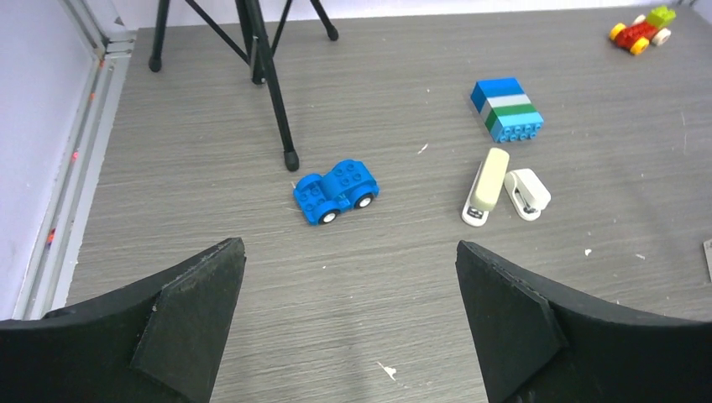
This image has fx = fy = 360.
depth from camera for the spot at column 465, row 251
In inches, please. Tell me briefly.
5.4 in or so.
what's the real distance the spot at column 453, row 144 to the spot at column 269, row 268
In inches, please. Tell me briefly.
Around 11.8 in.
Checking: how far is the blue toy car near column 336, row 190 from my camera right now? In inches, please. Tell me briefly.
Looks like 16.5 in.
Which sits further from the lens, the spot at column 397, row 225 or the spot at column 453, row 144? Tell me briefly.
the spot at column 453, row 144
how far between the blue toy car near column 336, row 190 and the spot at column 449, row 301
In inches, please. Tell me briefly.
It's about 6.9 in.
Q: distance between the spot at column 25, row 236 and the spot at column 397, row 225? In inches, please. Tell me briefly.
It comes to 17.0 in.
How much distance separates the camera from the spot at column 449, row 301? In inches, please. Tell me briefly.
Somewhere near 15.4 in.
